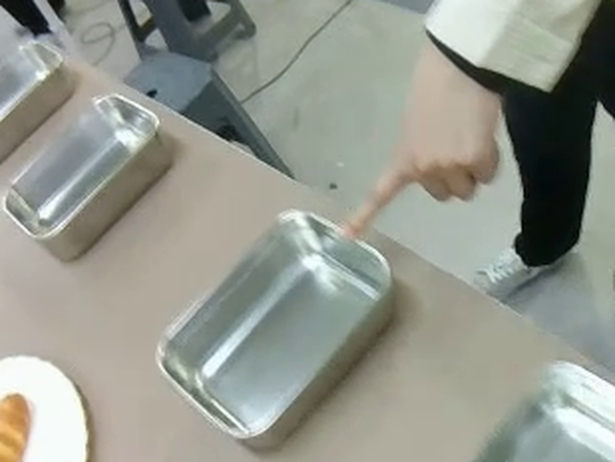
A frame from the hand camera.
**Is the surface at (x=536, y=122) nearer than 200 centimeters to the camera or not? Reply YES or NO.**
YES.

